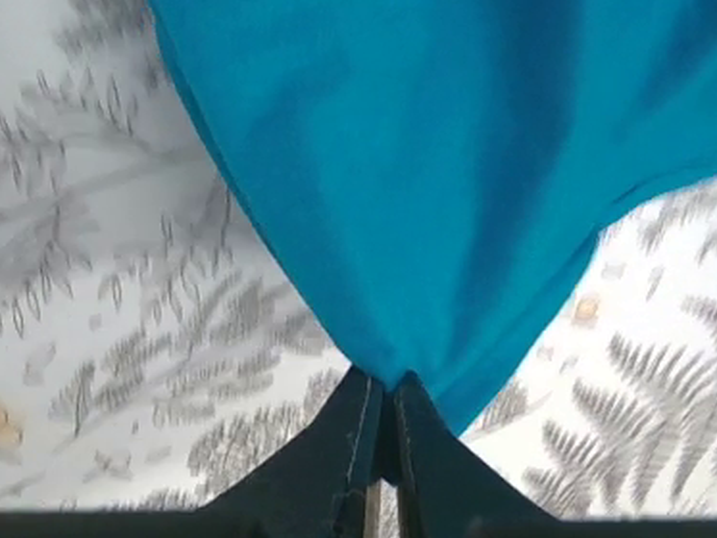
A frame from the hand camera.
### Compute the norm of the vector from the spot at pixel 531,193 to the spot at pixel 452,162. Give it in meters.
About 0.023 meters.

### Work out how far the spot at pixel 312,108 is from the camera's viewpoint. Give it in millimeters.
Somewhere near 164 millimeters.

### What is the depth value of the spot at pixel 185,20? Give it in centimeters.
It's roughly 15.2 centimeters from the lens.

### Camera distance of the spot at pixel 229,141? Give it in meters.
About 0.158 meters from the camera.

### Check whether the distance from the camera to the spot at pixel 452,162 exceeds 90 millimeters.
yes

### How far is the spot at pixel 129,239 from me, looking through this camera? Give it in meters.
Looks like 0.183 meters.

